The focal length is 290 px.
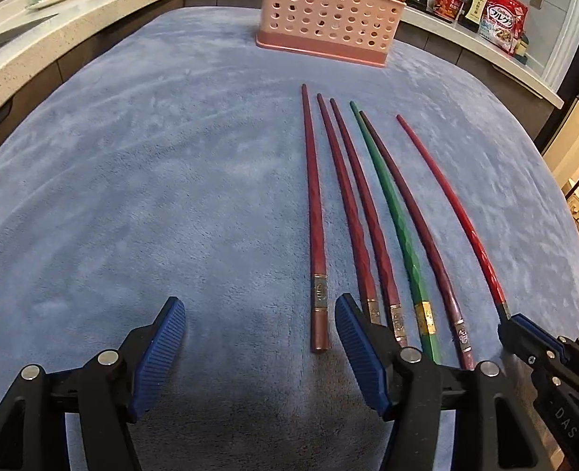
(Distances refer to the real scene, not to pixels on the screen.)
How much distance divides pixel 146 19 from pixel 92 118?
1.322ft

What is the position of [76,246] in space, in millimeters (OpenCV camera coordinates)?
(-119, 8, 131)

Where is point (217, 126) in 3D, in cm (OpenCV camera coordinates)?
(-5.3, -8.2, 20.3)

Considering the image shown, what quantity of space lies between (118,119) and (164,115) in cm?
4.0

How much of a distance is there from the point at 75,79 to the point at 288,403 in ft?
1.177

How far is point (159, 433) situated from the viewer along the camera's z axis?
9.5 cm

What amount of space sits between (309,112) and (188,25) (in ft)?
0.975

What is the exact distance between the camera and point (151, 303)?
126 millimetres

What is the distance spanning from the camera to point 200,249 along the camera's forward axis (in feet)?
0.484

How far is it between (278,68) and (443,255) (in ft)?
0.810

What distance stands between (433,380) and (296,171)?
0.155 meters

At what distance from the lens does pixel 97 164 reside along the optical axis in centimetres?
16.3

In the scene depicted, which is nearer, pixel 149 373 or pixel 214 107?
pixel 149 373

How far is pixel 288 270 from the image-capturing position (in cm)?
15.1

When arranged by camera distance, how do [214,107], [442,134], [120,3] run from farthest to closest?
[120,3]
[442,134]
[214,107]

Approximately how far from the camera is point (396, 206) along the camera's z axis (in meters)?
0.188

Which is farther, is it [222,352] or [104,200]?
[104,200]

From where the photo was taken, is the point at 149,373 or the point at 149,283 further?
the point at 149,283

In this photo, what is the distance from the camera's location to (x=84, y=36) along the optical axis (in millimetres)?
258

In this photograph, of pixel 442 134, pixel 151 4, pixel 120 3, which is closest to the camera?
pixel 442 134

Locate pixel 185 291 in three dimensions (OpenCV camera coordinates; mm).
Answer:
(-50, 28, 133)

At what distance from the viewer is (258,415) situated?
0.110 meters

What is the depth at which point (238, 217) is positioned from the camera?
0.163 m
